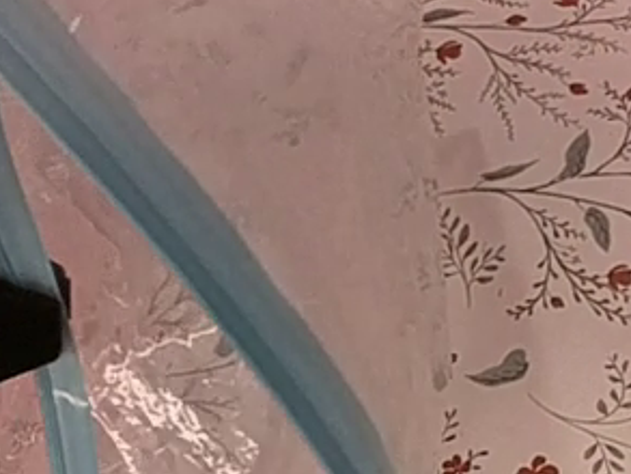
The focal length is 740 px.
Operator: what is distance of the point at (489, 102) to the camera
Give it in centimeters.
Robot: The camera is 37.1 cm from the point at (489, 102).
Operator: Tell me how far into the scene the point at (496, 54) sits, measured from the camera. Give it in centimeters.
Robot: The camera is 38.2 cm from the point at (496, 54).
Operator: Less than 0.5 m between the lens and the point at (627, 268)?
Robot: Yes.
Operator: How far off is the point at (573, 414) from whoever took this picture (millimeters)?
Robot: Maybe 287 mm.
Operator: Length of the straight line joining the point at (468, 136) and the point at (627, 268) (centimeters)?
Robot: About 10.9 cm, straight-line.
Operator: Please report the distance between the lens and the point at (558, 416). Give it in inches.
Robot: 11.4 in from the camera.
